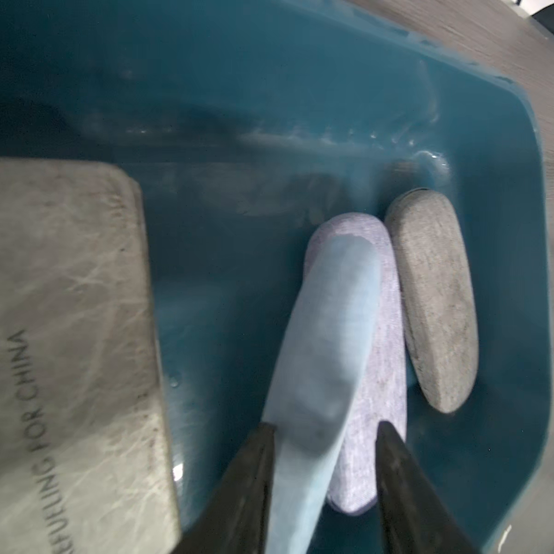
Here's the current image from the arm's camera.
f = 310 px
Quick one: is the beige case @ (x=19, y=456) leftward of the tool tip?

Yes

